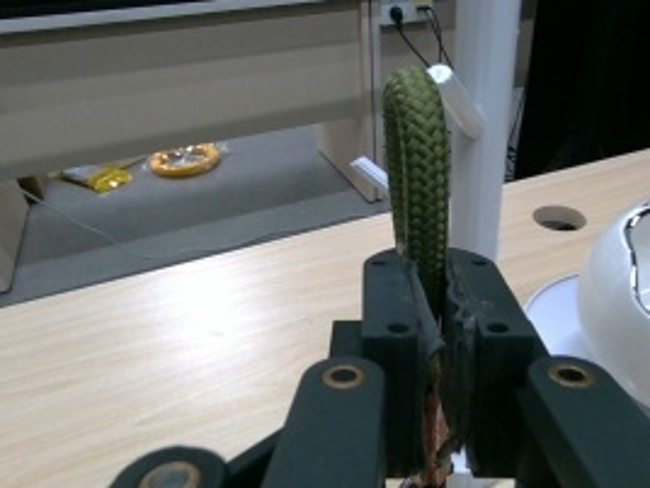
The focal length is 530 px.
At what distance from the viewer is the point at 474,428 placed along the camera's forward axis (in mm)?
79

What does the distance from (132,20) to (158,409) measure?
127.1 centimetres

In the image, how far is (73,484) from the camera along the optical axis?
29.5cm

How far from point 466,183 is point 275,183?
195.4cm

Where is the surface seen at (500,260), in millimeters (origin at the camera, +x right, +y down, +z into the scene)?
(149, 14, 432)

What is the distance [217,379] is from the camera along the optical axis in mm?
351

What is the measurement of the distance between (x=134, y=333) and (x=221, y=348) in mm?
71

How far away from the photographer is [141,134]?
1.558m

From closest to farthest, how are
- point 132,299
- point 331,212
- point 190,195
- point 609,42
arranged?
point 132,299 → point 609,42 → point 331,212 → point 190,195

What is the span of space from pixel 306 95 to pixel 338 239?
1.277 m

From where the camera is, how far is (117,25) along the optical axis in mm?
1395

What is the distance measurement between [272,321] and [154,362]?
85mm

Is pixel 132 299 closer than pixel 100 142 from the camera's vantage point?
Yes

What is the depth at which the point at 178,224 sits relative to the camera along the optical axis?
6.229 ft

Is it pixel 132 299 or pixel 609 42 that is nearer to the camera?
pixel 132 299

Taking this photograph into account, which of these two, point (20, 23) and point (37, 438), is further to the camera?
point (20, 23)

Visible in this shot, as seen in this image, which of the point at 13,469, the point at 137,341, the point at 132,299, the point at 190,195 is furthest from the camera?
the point at 190,195

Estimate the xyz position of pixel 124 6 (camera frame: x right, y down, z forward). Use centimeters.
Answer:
(-48.4, -58.0, 135.3)

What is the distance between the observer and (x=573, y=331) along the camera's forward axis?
333 mm

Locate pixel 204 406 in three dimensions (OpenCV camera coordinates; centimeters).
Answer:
(-7.3, 10.0, 33.2)

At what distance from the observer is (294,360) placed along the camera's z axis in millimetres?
359

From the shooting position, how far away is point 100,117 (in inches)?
58.88

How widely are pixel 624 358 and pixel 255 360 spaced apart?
229mm
